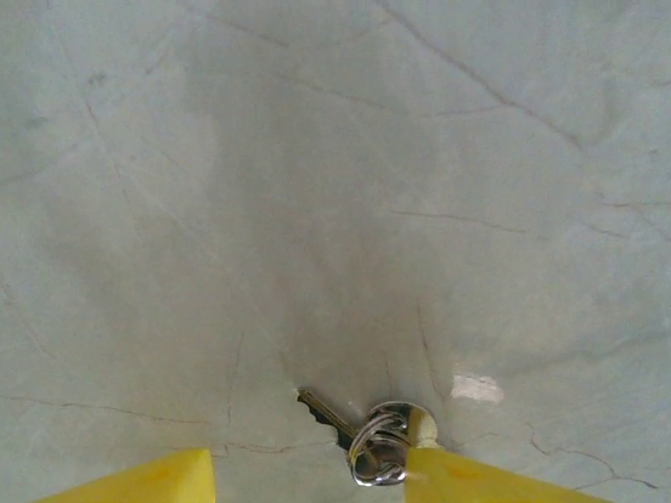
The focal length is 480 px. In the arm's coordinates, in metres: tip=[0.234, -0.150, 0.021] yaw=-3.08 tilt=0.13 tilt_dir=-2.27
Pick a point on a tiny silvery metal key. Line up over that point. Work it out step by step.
Tiny silvery metal key: pixel (331, 416)
Spot straight below the gripper: (306, 449)
Gap right in the image ≈ 0.006 m
Gap up in the image ≈ 0.009 m
Image right, in the arm's axes = (cos(yaw), sin(yaw)) = (cos(-3.08), sin(-3.08)) = (-0.998, -0.062)
Image up, in the arm's axes = (-sin(yaw), cos(yaw)) = (0.062, -0.998)
Move = gap right · image right + gap up · image up = 0.006 · (-0.998, -0.062) + 0.009 · (0.062, -0.998) = (-0.005, -0.009) m
Goal = tip + move = (0.234, -0.150) + (-0.005, -0.009) = (0.229, -0.159) m
Distance to move = √((-0.005)² + (-0.009)²) = 0.010 m
Lined up to begin with (within 0.02 m)? 0.010 < 0.02, so yes
